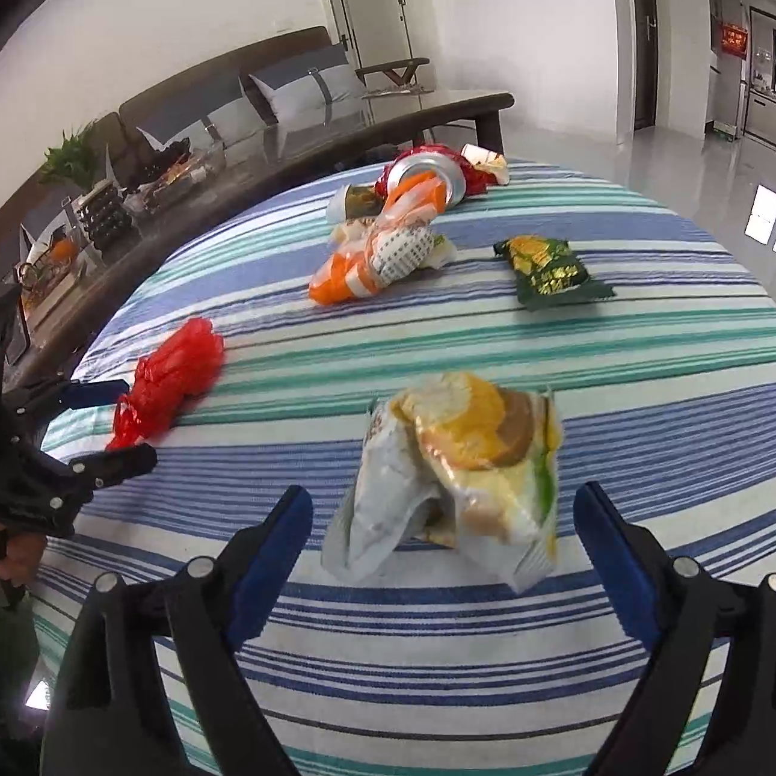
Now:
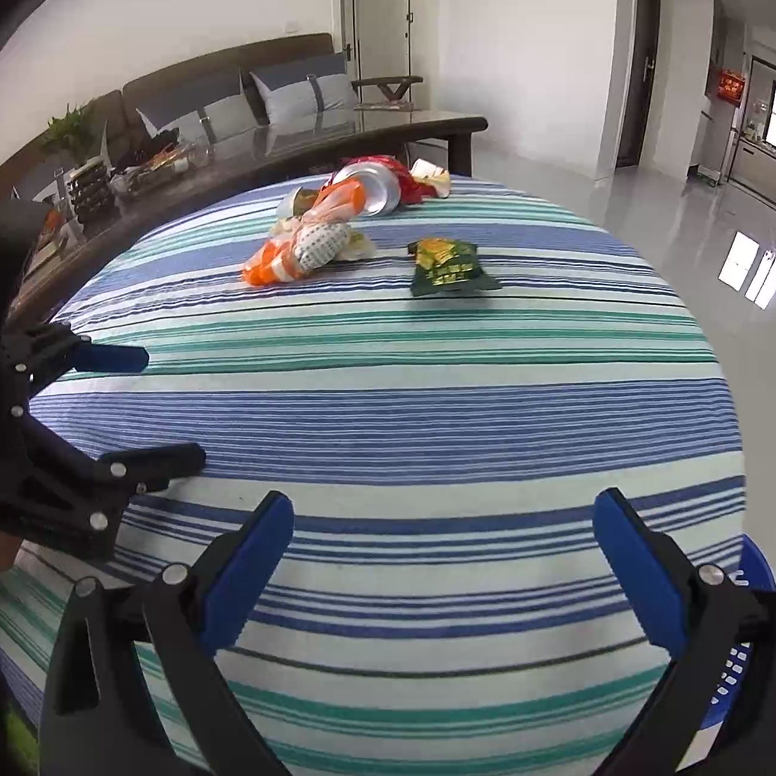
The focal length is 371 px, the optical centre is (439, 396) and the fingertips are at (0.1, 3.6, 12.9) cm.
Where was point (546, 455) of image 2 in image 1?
[691, 482]
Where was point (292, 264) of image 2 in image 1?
[371, 278]
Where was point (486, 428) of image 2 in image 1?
[633, 459]
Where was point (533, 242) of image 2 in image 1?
[614, 232]
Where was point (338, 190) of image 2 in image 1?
[416, 190]
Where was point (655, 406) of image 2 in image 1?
[770, 413]
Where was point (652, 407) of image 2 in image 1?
[768, 415]
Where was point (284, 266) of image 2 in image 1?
[362, 280]
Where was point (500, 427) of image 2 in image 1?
[646, 456]
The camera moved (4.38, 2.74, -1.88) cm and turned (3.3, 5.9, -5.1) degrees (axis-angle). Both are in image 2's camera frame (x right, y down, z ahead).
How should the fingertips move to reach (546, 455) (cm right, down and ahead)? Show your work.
In image 1: (691, 482)
Lens distortion: too large to triangulate
Depth ≈ 15.5 cm
Right of the camera ≈ 4.6 cm
Down from the camera ≈ 2.6 cm
From the fingertips = (right, down, depth) - fingertips = (4.6, 2.6, 15.5) - (0.1, 3.6, 12.9) = (4.5, -1.0, 2.6) cm
Between the fingers? no
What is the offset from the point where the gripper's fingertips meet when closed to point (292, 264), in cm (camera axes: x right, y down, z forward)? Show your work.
In image 1: (371, 278)
Lens distortion: too large to triangulate
Depth ≈ 22.7 cm
Right of the camera ≈ -10.0 cm
Down from the camera ≈ -9.0 cm
From the fingertips = (right, down, depth) - fingertips = (-10.0, -9.0, 22.7) - (0.1, 3.6, 12.9) = (-10.1, -12.6, 9.8) cm
Between the fingers? no
